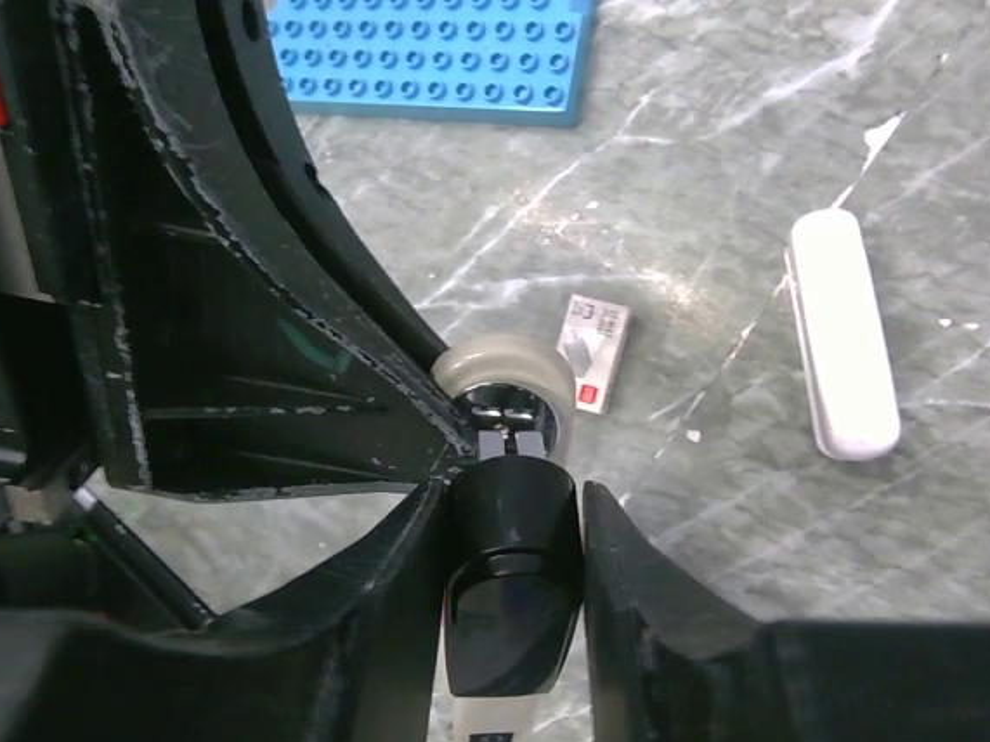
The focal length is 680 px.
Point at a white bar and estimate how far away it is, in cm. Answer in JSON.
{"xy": [845, 356], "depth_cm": 27.0}
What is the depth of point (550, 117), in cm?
34.4
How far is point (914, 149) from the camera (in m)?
0.31
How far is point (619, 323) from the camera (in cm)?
32.8
